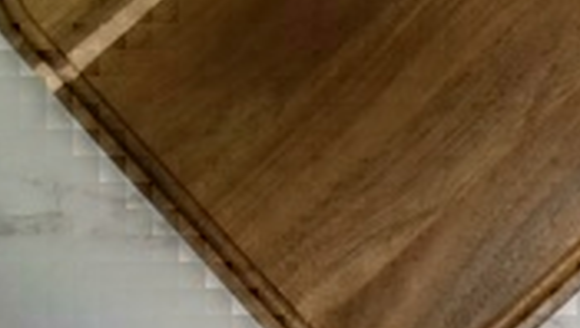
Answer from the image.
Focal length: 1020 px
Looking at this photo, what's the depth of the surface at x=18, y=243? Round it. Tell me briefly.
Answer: The camera depth at the surface at x=18, y=243 is 19 inches.
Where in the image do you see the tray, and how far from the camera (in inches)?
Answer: x=449, y=114, 18 inches
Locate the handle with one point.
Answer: I can't find the handle in this picture.
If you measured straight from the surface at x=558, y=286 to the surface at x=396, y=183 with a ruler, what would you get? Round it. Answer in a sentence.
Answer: The distance of the surface at x=558, y=286 from the surface at x=396, y=183 is about 3 inches.
